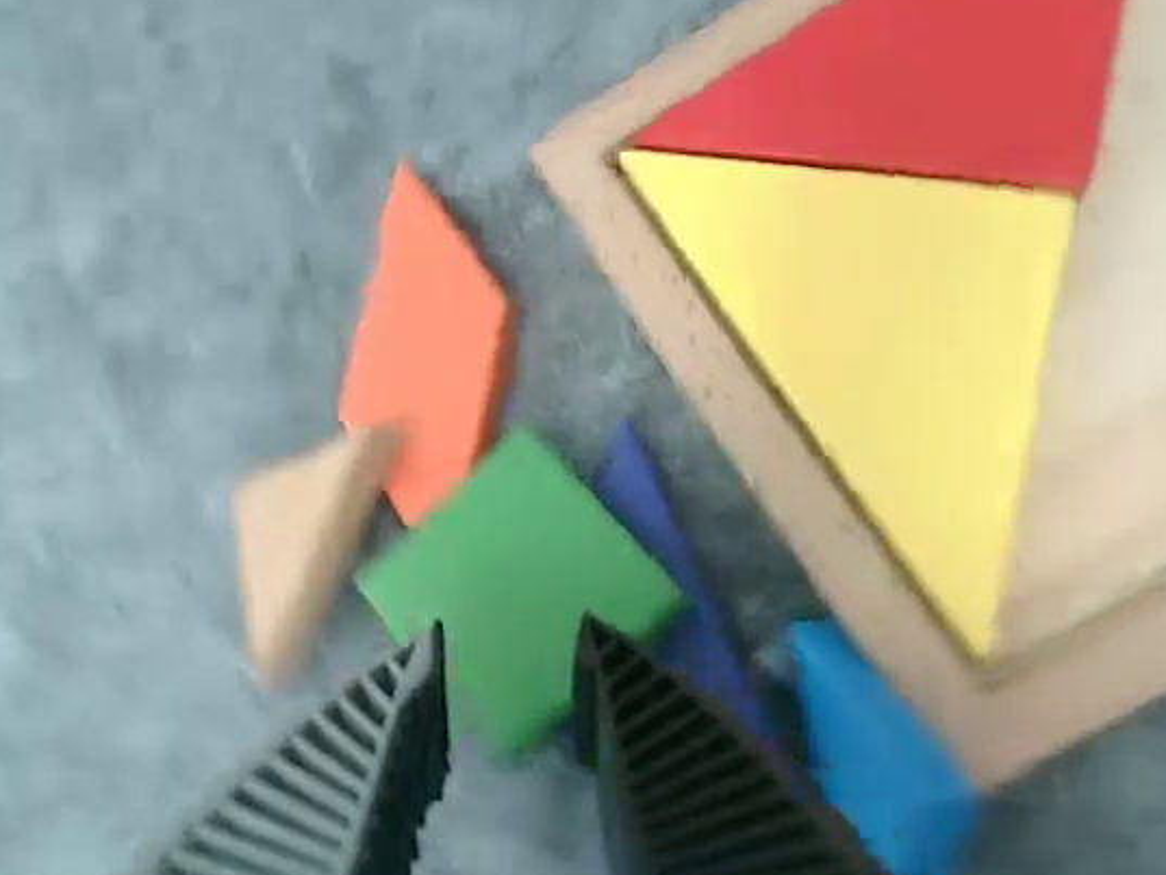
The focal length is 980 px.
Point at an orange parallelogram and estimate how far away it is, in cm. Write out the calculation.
Location: (428, 346)
Edges: (395, 510), (463, 227)
Size in the image = √((463 - 395)² + (510 - 227)²) = 291 px
Physical size ≈ 4.8 cm
Depth = focal length · physical size / size in the image = 980 · 4.8 / 291 = 16.2 cm
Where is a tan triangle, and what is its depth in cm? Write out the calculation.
Location: (298, 539)
Edges: (233, 513), (356, 563)
Size in the image = √((356 - 233)² + (563 - 513)²) = 133 px
Physical size ≈ 2.2 cm
Depth = focal length · physical size / size in the image = 980 · 2.2 / 133 = 16.2 cm
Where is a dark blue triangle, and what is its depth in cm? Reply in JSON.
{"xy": [713, 648], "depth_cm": 14.0}
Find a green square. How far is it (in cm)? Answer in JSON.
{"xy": [515, 585], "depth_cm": 13.8}
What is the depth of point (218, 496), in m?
0.169
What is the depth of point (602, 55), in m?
0.168
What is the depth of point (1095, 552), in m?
0.135
